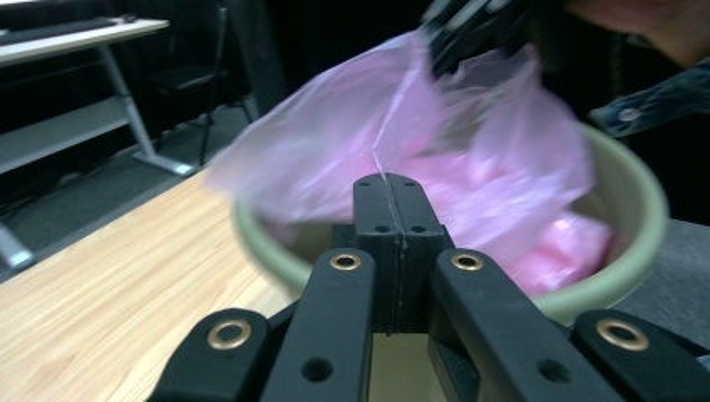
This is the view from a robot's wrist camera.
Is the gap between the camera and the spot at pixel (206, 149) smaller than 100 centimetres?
No

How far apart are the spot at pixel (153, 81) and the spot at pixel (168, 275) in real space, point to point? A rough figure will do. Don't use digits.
One hundred eighty-four centimetres

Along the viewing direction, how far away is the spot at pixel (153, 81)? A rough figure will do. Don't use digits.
One hundred eighty-nine centimetres

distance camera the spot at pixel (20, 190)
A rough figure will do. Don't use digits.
One hundred seventy-five centimetres

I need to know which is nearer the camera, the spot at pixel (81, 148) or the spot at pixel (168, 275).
The spot at pixel (168, 275)

